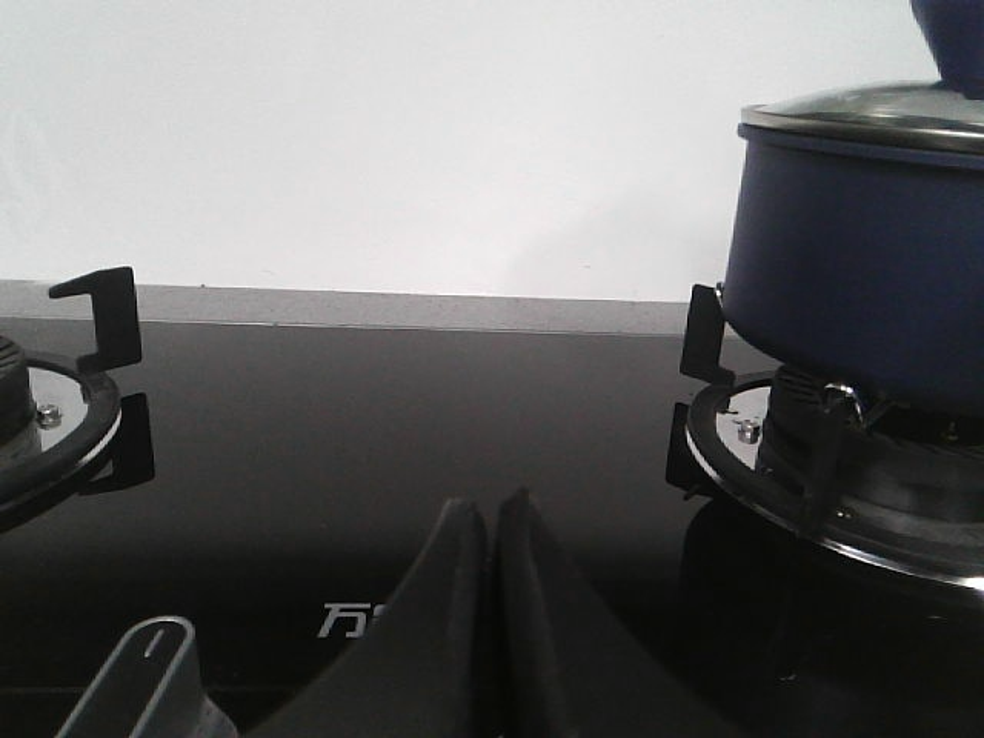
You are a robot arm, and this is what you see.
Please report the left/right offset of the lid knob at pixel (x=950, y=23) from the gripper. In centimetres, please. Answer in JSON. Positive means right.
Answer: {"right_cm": 16.6}
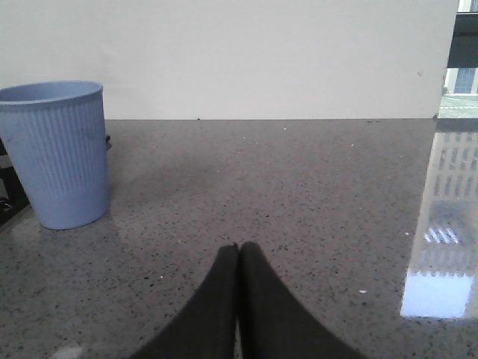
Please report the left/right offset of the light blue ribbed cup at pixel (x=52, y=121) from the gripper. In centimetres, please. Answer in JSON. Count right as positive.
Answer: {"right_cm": -12.8}
